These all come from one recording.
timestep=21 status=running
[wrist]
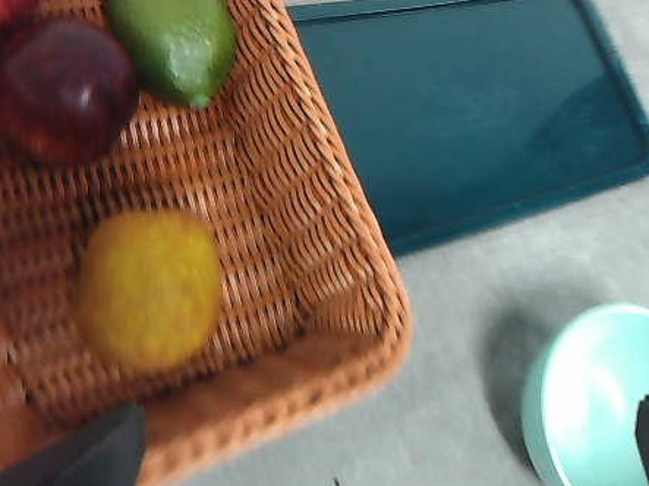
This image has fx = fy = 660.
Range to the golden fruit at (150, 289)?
11.1 inches.
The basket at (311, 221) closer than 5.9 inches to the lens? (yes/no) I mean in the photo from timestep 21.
No.
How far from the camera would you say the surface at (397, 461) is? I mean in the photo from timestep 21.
13.6 inches.
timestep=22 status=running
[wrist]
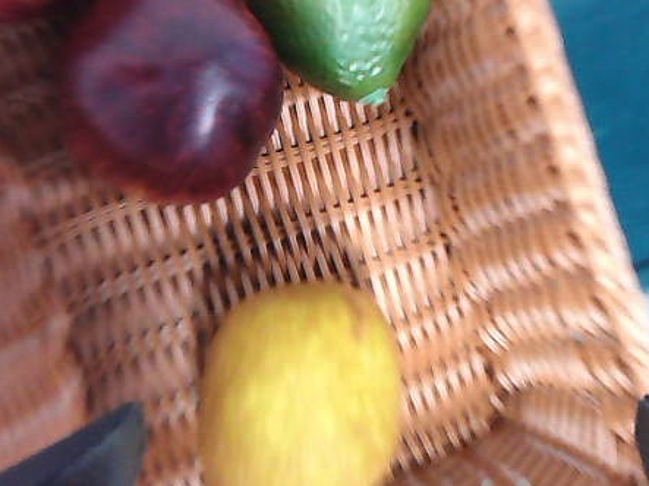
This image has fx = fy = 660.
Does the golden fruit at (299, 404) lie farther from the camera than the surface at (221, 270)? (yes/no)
No.
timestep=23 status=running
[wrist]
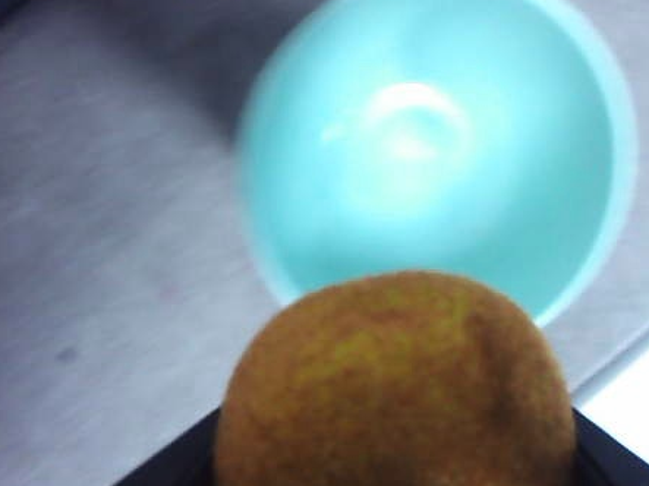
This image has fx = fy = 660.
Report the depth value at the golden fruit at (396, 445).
3.2 inches.
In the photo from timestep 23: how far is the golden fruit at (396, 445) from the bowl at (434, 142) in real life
7.4 inches.
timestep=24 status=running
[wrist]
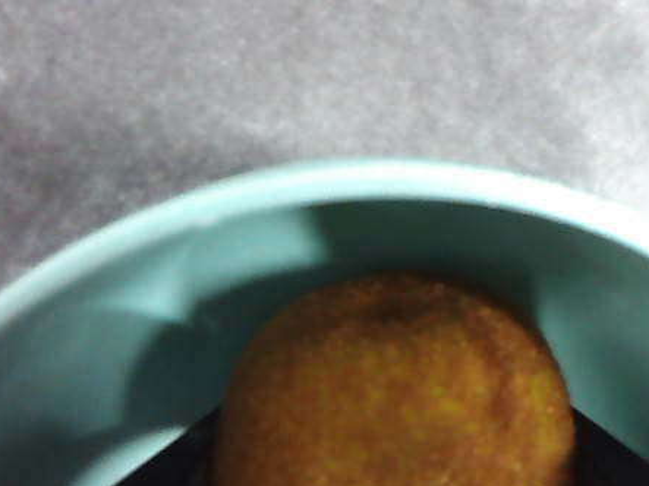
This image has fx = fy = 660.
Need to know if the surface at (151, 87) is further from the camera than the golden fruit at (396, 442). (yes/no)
Yes.
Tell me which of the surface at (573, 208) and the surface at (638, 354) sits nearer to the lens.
The surface at (573, 208).
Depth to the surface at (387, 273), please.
3.8 inches.
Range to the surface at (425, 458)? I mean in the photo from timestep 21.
13.8 inches.
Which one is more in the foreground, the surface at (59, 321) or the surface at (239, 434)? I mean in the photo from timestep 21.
The surface at (239, 434).
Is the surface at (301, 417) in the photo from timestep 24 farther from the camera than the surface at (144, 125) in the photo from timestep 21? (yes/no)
No.
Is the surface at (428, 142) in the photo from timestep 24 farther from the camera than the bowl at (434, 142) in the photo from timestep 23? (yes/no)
No.
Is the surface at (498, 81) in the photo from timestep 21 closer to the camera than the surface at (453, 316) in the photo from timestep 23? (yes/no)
No.
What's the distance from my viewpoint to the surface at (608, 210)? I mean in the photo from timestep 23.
8.3 inches.
